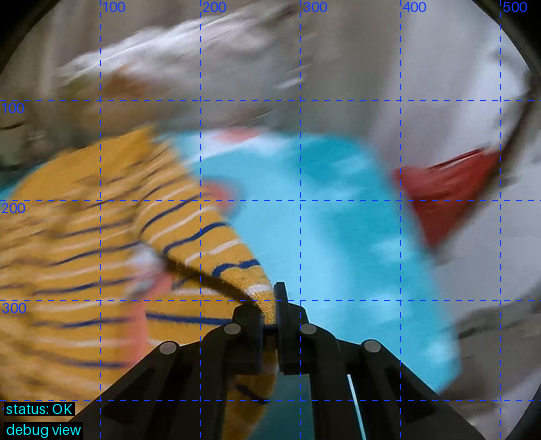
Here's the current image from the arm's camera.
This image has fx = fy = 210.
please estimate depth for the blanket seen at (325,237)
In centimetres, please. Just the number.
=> 20.8
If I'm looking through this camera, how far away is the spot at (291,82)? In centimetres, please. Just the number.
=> 30.5
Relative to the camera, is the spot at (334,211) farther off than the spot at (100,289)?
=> yep
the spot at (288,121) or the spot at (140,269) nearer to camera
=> spot at (140,269)
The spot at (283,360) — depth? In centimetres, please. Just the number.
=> 6.6
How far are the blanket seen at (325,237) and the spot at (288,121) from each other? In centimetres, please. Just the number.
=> 29.2
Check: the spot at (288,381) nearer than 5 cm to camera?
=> nope
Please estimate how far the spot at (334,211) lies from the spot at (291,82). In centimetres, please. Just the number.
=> 26.2
